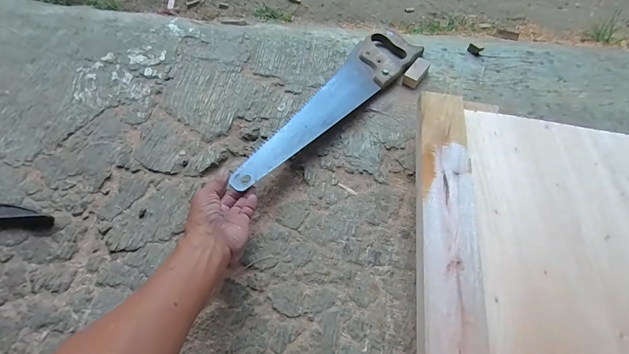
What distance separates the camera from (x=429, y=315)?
1.273 feet

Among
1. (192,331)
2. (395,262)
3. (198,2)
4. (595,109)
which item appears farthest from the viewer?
(198,2)

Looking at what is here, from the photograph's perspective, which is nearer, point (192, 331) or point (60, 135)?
point (192, 331)

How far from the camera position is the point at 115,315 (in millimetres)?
288

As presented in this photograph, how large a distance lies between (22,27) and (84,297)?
2.206 ft

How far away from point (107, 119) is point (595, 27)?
128.0cm

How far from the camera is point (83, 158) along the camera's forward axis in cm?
60.3

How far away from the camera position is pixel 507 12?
1.04 meters

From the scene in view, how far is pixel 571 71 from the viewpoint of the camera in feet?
2.44

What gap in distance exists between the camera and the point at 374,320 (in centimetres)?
47.9

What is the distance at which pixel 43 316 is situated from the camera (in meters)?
0.48

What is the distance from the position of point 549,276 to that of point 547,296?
0.093 ft

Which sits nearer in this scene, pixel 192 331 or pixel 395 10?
pixel 192 331

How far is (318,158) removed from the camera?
2.044 feet

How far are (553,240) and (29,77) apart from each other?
98.6cm

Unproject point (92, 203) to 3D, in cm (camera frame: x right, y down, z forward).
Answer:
(-37.1, 4.4, 56.7)

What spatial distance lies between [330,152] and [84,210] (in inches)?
16.80

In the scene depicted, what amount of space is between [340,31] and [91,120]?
0.57 meters

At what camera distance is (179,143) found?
626mm

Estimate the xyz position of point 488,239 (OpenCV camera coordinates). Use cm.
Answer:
(24.1, 8.6, 47.0)

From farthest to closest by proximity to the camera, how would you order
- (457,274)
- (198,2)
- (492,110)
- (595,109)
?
(198,2), (595,109), (492,110), (457,274)

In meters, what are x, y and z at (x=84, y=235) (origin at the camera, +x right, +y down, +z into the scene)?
(-0.367, 0.093, 0.542)
